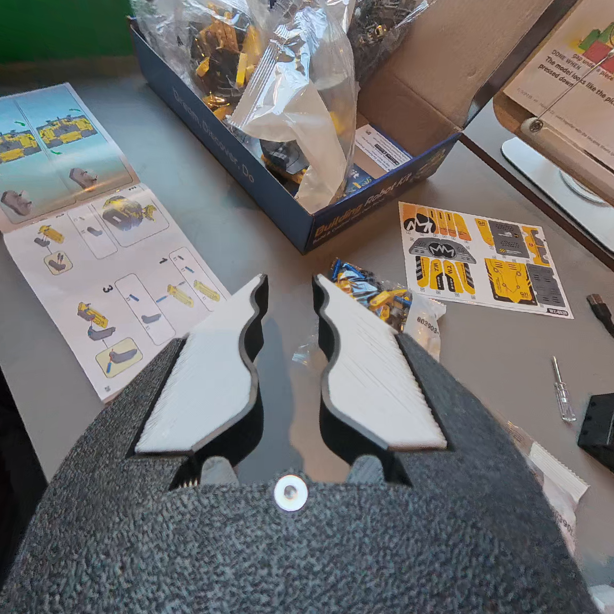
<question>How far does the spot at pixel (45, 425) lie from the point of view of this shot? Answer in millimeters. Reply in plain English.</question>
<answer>The spot at pixel (45, 425) is at a depth of 194 mm.</answer>
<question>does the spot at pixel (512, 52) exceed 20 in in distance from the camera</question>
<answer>no</answer>
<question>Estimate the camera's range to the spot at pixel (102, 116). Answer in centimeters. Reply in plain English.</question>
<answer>In this image, the depth of the spot at pixel (102, 116) is roughly 32.2 cm.</answer>
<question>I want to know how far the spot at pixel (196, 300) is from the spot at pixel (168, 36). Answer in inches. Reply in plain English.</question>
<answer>The real-world distance between the spot at pixel (196, 300) and the spot at pixel (168, 36) is approximately 12.4 in.</answer>
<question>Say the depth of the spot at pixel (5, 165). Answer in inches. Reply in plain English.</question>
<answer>The depth of the spot at pixel (5, 165) is 10.4 in.</answer>
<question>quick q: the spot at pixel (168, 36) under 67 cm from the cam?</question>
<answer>yes</answer>
